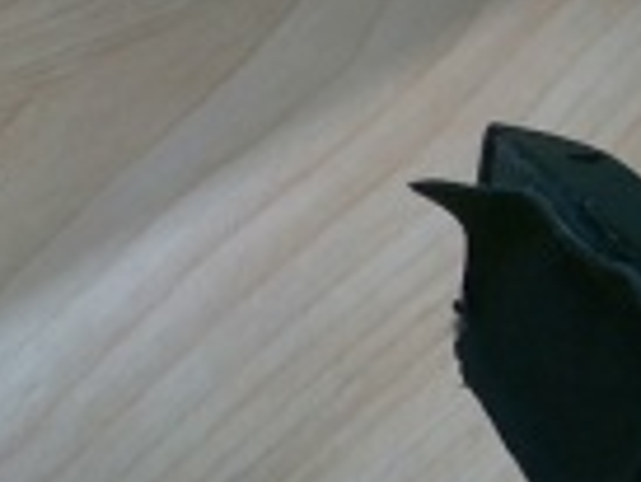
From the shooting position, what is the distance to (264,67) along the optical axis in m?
0.20

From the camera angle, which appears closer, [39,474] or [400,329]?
[39,474]

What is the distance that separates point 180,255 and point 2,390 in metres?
0.04

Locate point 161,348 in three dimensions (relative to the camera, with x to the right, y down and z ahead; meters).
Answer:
(-0.026, 0.017, 0.163)

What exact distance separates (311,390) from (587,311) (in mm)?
97

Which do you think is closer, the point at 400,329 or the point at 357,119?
the point at 400,329

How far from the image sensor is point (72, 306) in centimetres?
16.2

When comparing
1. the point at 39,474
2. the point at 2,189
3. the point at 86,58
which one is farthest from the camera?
the point at 86,58

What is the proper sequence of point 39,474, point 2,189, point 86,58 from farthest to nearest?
point 86,58 > point 2,189 > point 39,474

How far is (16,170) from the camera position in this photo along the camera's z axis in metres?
0.17

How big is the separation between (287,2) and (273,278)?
0.07 metres

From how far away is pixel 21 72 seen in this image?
184 mm

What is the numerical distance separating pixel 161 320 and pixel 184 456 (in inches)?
0.93

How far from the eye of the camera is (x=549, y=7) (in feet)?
0.78

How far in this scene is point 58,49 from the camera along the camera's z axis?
190 mm

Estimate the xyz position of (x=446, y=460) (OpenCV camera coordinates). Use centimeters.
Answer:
(1.9, 3.5, 16.8)

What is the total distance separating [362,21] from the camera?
21.8 centimetres

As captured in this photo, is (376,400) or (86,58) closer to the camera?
(376,400)

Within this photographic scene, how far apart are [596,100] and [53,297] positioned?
124 mm

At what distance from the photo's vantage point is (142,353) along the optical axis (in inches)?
6.35

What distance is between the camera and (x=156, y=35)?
0.653ft

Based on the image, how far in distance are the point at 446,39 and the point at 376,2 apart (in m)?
0.02

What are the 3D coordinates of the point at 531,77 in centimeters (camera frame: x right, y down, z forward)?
(4.3, -3.4, 22.2)
